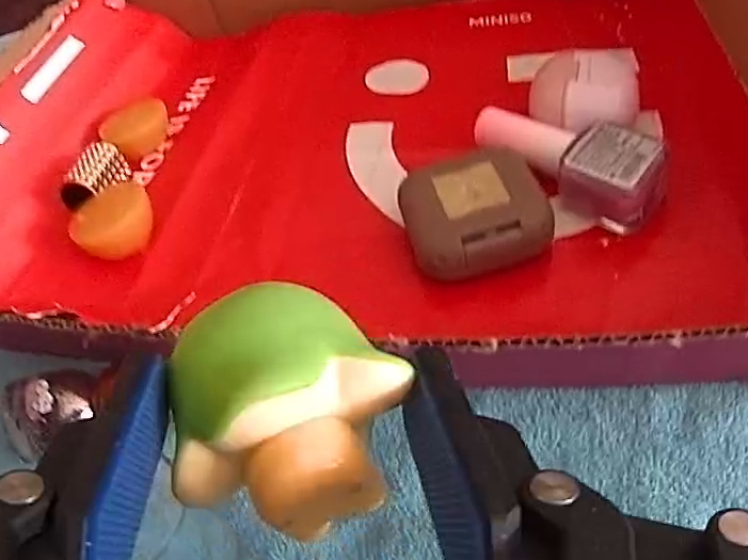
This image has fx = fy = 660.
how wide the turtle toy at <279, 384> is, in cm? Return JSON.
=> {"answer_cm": 3.6}
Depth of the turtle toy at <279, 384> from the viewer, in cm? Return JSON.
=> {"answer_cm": 10.1}
